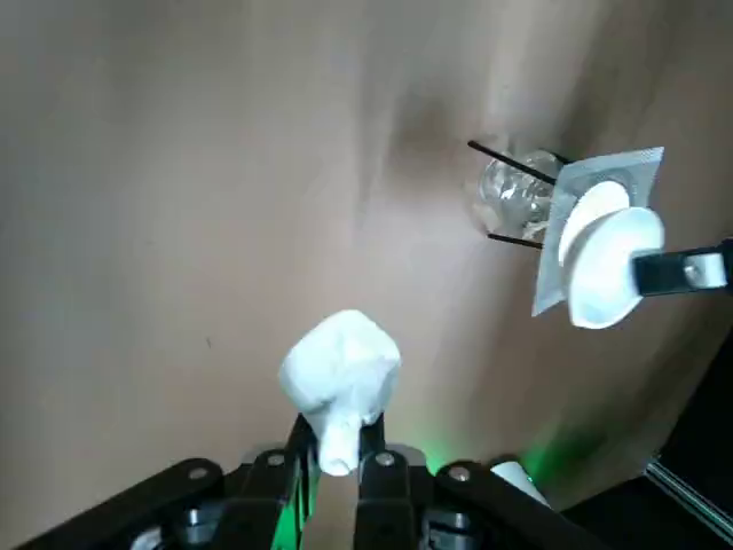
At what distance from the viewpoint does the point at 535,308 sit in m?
0.36

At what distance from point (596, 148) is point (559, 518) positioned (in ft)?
1.64

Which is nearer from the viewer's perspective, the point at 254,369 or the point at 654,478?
the point at 254,369

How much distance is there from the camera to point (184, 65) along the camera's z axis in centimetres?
29.1

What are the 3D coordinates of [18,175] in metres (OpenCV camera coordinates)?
(-0.219, -0.066, 0.276)

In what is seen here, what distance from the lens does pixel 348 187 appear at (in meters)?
0.38

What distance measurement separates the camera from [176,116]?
30.1 cm

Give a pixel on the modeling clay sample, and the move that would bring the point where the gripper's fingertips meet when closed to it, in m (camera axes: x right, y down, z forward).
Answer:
[340,367], offset (0.000, -0.024, -0.020)

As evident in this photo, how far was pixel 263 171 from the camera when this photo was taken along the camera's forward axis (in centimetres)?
34.3

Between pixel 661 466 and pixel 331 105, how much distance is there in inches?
43.74

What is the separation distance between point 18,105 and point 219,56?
0.12 m

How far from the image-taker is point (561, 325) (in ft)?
2.01

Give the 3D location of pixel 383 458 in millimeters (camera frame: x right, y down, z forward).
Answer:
(4, 44, 111)

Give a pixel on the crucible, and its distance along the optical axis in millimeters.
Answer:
(613, 264), 307 millimeters

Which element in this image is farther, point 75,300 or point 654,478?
point 654,478

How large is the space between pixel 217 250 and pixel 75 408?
0.17 m

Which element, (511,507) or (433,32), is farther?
(433,32)

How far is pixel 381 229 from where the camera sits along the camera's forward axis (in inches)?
16.33

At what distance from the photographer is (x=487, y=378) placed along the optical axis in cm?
58.5
